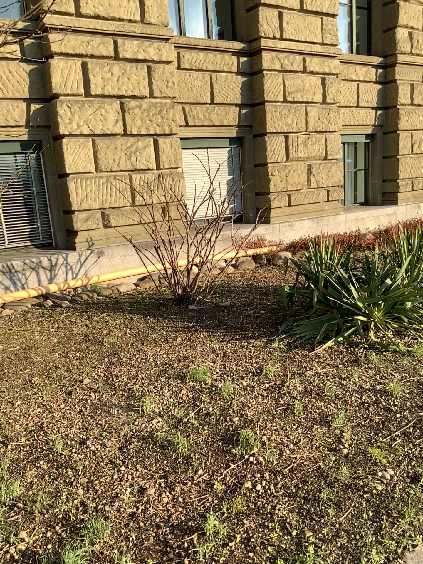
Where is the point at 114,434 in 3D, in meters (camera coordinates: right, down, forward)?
(-0.56, 0.92, 2.72)

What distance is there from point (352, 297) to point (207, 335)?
1345 mm

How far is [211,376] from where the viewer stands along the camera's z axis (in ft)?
11.2

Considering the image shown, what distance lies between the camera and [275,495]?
85.4 inches

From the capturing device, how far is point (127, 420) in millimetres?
2861

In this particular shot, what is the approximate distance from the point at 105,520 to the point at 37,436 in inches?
33.9

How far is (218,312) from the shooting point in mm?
4816

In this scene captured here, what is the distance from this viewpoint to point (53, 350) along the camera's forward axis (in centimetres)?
392

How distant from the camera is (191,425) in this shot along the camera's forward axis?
2779 millimetres

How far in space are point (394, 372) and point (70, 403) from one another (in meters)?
2.23

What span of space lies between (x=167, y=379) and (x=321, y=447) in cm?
128

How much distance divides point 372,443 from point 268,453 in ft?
1.90

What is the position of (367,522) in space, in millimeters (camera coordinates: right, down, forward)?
(667, 1044, 1981)

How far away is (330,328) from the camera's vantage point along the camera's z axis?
4078 millimetres

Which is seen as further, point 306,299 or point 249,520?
point 306,299

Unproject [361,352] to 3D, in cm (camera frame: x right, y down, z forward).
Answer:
(117, 60, 363)

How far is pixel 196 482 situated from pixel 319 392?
1167 mm

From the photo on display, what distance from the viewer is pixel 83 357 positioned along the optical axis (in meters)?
3.82

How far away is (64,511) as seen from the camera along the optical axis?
2104 millimetres
